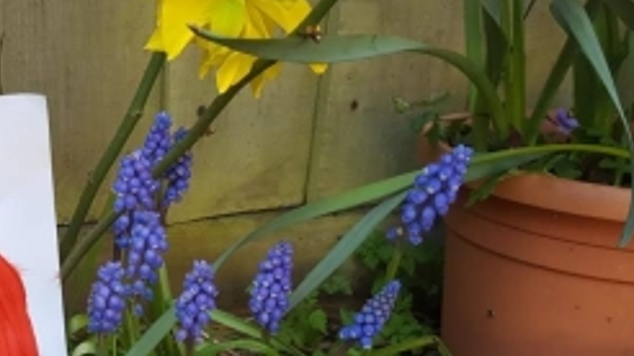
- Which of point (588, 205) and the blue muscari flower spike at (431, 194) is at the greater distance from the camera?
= point (588, 205)
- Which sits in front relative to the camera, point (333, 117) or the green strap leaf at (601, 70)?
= green strap leaf at (601, 70)
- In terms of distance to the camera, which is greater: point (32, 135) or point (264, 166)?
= point (264, 166)
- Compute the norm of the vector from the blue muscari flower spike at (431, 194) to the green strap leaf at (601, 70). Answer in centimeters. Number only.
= 11.1
